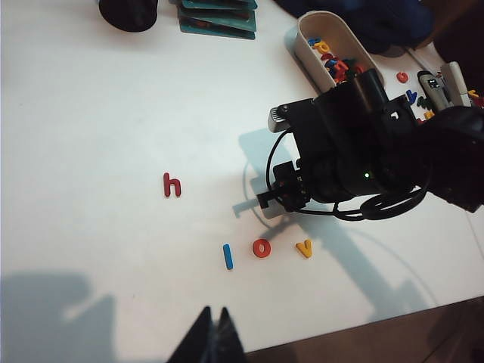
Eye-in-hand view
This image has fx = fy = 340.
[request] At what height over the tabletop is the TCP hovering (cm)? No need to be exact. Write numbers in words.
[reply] Thirty-three centimetres
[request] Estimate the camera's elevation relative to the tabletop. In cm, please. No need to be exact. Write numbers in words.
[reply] Forty-three centimetres
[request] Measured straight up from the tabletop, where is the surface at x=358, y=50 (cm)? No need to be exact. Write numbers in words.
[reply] Four centimetres
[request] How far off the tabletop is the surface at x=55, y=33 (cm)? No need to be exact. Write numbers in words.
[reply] Zero centimetres
